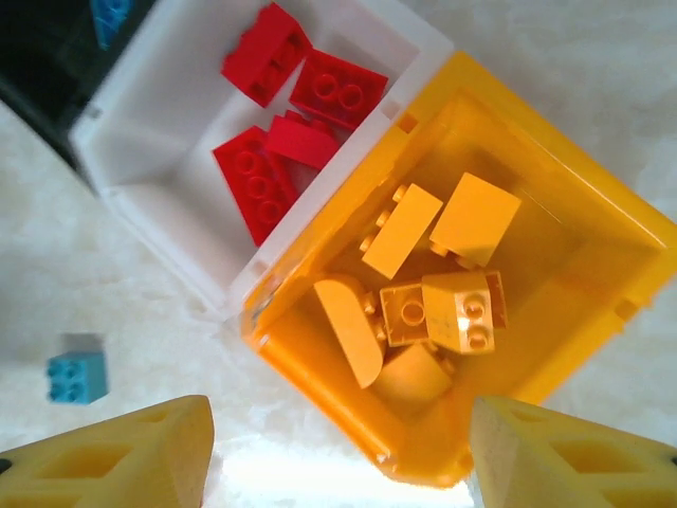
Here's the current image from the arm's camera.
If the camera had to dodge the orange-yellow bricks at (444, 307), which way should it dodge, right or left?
left
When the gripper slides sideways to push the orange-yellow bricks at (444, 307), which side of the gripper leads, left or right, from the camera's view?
right
